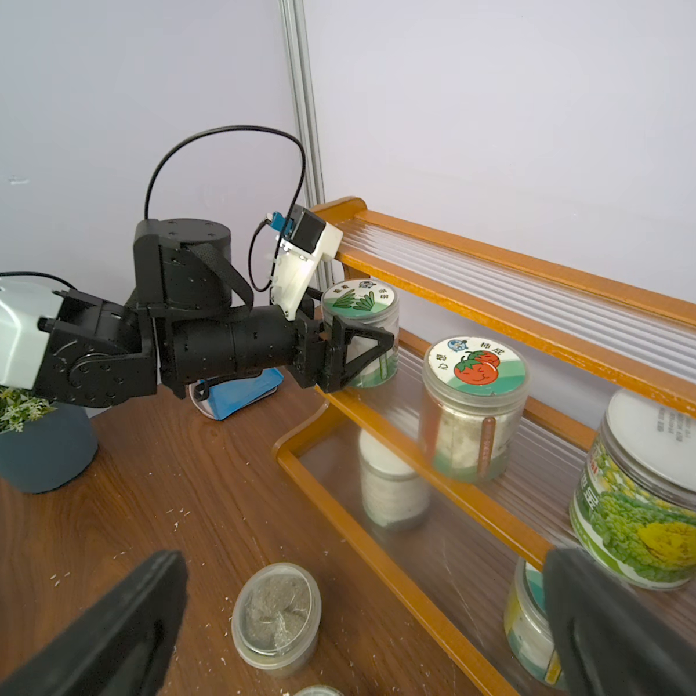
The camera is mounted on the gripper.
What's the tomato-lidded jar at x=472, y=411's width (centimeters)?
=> approx. 7.7cm
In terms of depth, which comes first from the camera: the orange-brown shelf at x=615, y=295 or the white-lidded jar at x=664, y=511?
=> the white-lidded jar
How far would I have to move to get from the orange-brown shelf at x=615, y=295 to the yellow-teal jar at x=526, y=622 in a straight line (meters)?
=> approx. 0.246m
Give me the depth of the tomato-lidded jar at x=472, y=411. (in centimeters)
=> approx. 29.9cm
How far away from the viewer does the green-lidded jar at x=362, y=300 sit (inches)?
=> approx. 16.4in
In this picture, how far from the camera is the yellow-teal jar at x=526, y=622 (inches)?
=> approx. 12.3in
